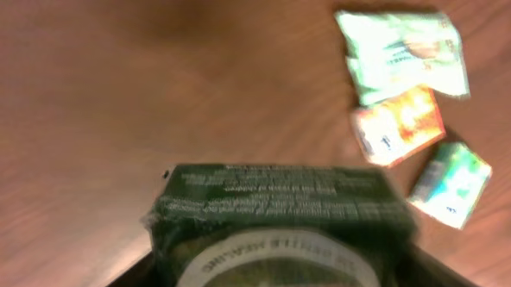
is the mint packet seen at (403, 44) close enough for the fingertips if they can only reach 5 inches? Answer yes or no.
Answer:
No
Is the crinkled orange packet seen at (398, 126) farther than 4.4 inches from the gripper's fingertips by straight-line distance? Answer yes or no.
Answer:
Yes
